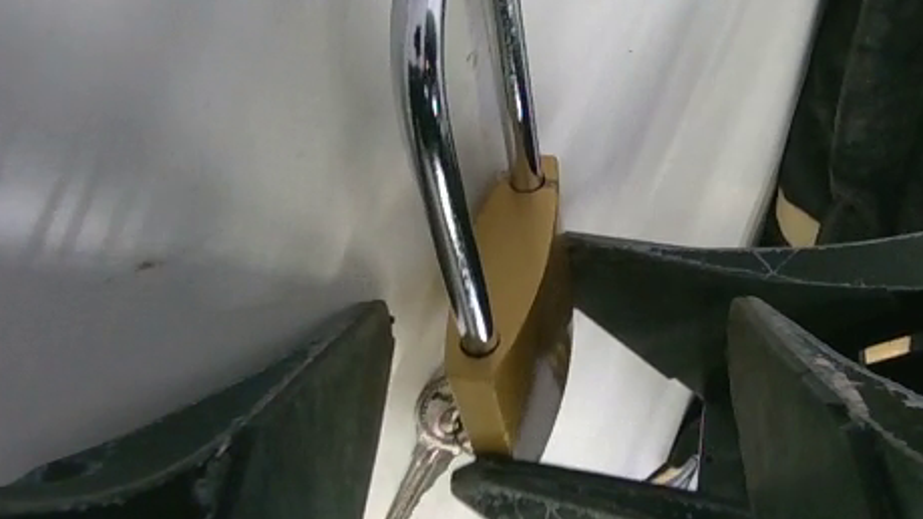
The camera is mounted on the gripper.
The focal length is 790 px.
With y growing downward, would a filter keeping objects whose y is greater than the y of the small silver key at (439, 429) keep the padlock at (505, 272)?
no

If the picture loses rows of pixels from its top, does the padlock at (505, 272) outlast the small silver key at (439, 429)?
no

